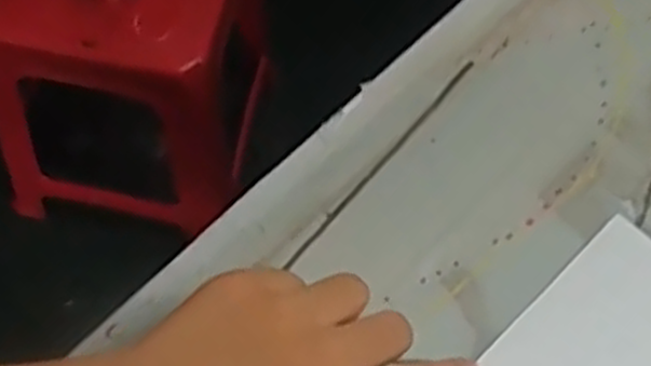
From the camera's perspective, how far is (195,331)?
0.929ft

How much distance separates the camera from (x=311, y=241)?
375 mm

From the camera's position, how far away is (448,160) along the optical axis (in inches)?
15.58

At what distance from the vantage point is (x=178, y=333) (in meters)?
0.28

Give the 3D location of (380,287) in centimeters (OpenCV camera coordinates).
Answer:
(2.3, 4.5, 37.0)

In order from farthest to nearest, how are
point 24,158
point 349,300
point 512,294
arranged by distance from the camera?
point 24,158
point 512,294
point 349,300

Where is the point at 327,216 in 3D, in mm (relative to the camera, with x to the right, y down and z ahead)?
(0, 15, 380)

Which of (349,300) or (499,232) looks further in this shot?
(499,232)

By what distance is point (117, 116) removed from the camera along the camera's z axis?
1.35 m

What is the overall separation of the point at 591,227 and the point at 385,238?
3.59 inches

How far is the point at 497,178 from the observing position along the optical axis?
39.5cm

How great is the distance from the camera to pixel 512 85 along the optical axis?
0.41 meters

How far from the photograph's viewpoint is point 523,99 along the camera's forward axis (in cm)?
41.3

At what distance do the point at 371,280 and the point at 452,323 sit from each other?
0.125 ft

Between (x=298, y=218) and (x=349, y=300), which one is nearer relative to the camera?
(x=349, y=300)

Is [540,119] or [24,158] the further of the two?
[24,158]

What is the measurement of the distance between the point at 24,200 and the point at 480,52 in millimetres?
959

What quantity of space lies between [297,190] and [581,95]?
0.14 meters

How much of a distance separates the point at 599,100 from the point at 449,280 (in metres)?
0.12

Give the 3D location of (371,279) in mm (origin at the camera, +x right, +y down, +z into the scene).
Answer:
(19, 42, 371)

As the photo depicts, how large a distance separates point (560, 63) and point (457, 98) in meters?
0.06

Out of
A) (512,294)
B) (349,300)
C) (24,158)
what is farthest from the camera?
(24,158)

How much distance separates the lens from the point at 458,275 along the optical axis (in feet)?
1.23
